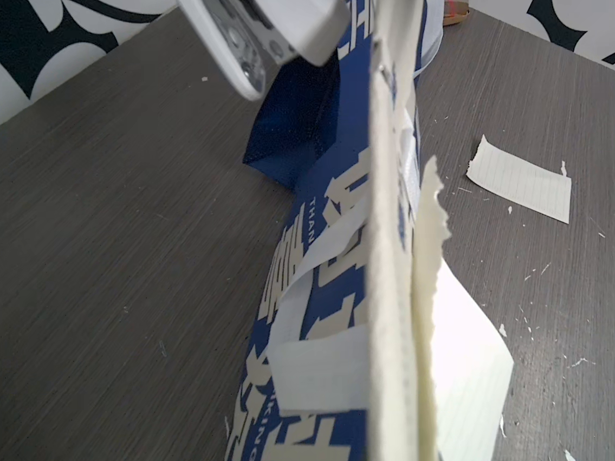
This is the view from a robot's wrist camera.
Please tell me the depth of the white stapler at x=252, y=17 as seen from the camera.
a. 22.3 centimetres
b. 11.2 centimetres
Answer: b.
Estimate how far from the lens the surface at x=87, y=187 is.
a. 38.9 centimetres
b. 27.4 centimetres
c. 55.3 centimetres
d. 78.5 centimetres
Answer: a.
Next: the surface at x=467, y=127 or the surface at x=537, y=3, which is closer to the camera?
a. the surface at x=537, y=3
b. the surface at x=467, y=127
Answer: b.
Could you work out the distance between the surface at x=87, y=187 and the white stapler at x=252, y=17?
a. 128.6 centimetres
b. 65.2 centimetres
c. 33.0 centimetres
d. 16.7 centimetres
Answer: c.
